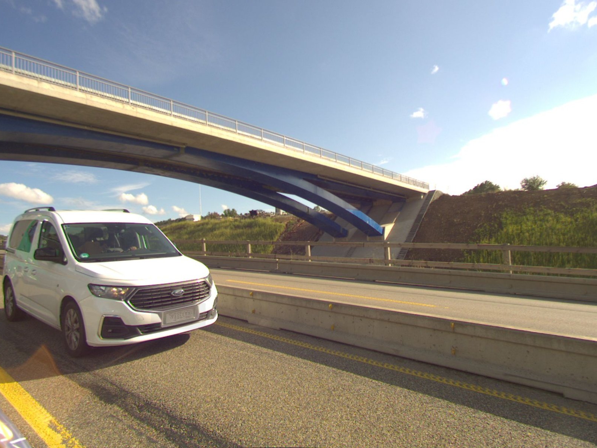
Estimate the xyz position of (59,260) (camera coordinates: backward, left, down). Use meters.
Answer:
(-5.03, 3.32, 0.50)

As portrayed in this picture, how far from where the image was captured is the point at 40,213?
6199 millimetres

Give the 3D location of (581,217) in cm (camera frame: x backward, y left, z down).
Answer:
(-3693, -2714, -56)

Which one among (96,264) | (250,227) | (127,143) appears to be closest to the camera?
(96,264)

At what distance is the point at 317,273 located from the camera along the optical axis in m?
13.6

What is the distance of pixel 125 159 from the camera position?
2538 centimetres

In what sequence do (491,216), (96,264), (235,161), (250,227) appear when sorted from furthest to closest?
1. (250,227)
2. (491,216)
3. (235,161)
4. (96,264)

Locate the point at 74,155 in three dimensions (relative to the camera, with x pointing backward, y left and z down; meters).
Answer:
(-23.38, 14.44, -4.27)

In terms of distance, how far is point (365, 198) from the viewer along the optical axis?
53.5 meters

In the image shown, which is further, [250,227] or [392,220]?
[250,227]

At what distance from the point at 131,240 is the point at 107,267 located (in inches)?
59.4

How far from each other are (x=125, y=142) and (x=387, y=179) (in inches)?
1164

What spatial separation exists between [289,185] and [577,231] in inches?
1052

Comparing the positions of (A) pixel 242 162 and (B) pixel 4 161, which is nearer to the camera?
(B) pixel 4 161

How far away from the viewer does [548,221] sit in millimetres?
38495

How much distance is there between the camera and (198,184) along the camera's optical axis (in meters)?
33.2

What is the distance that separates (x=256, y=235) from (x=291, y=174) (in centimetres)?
3026

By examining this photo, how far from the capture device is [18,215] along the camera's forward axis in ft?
20.3

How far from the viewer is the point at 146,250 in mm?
6246

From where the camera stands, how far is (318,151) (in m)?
32.1

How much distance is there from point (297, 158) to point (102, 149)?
13.9 metres

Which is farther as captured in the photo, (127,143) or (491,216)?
(491,216)

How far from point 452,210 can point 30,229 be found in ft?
155
